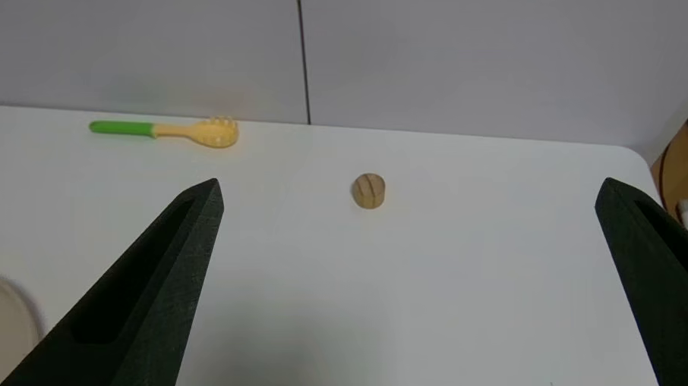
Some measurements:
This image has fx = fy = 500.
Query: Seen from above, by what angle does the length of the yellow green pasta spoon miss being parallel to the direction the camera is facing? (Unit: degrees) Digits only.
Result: 89
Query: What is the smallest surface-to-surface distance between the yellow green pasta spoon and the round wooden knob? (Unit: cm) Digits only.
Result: 14.7
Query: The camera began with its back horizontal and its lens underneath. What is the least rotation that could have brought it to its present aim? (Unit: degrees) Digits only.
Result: 38
